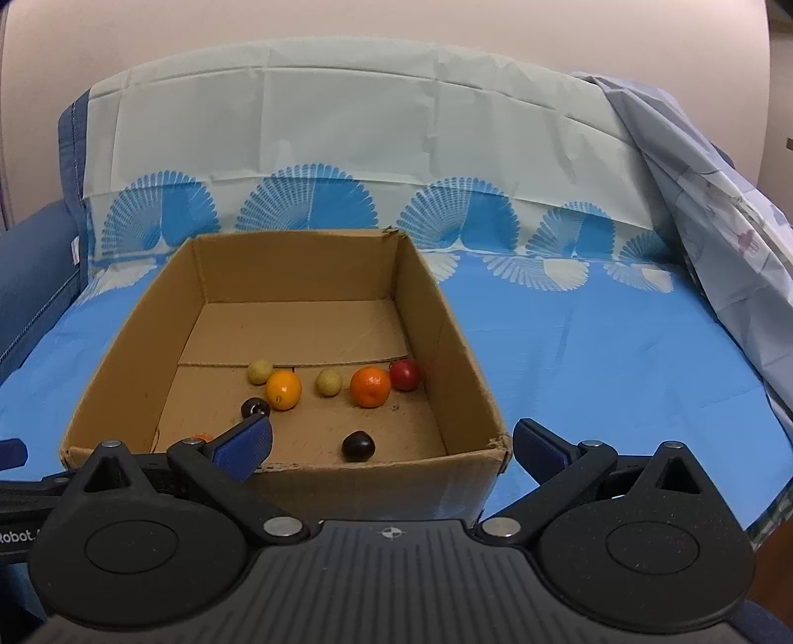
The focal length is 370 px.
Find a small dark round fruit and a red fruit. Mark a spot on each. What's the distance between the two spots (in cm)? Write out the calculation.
Small dark round fruit: at (359, 446), depth ≈ 28.4 cm
Red fruit: at (406, 374), depth ≈ 35.8 cm
Offset across the image ≈ 6.3 cm
Depth offset = 35.8 - 28.4 = 7.4 cm
Total distance = √(offset across the image² + depth offset²) = √(6.3² + 7.4²) = 9.7 cm
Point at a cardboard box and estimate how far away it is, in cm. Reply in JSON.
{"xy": [307, 300], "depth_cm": 49.4}
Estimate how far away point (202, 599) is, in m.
0.036
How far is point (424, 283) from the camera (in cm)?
37.3
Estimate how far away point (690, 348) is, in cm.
50.9
